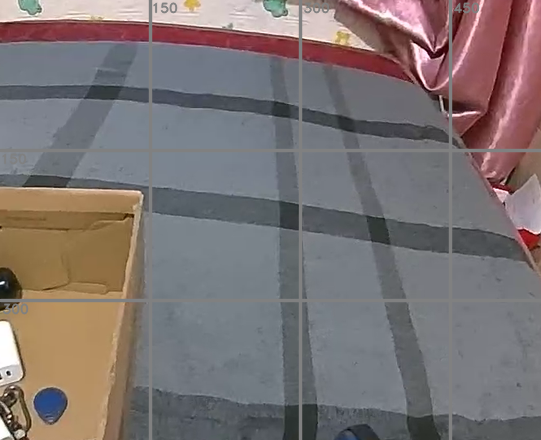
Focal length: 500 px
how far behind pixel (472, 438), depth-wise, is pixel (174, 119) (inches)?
around 14.7 in
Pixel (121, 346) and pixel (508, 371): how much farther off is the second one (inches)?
around 7.1 in
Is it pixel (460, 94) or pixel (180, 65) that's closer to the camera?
pixel (180, 65)
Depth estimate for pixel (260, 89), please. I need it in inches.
around 35.6 in
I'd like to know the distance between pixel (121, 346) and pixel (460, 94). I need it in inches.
around 49.1 in
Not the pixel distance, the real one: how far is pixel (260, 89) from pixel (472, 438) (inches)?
around 27.2 in
